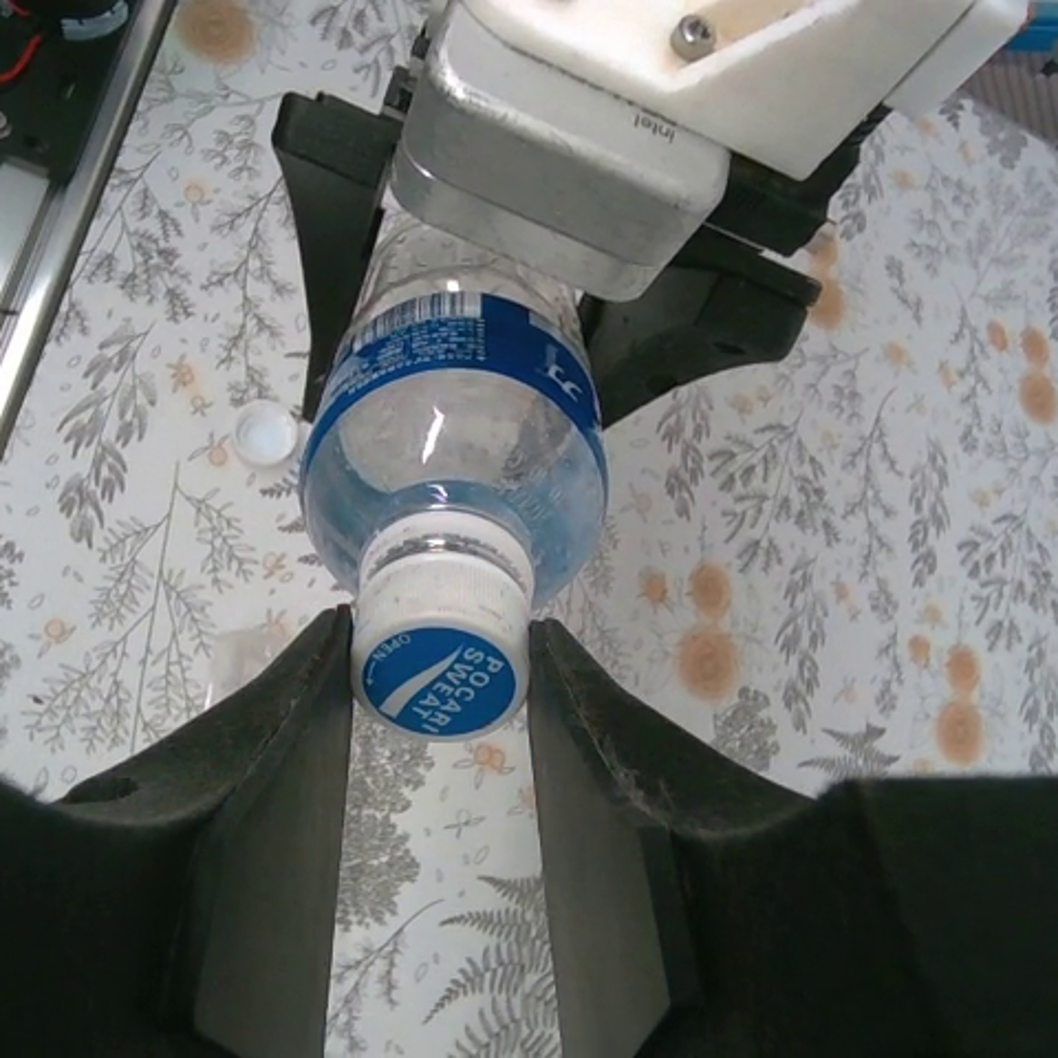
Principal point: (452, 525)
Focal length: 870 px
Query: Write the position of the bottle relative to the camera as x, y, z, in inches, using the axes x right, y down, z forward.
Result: (0.0, -0.3, 6.1)
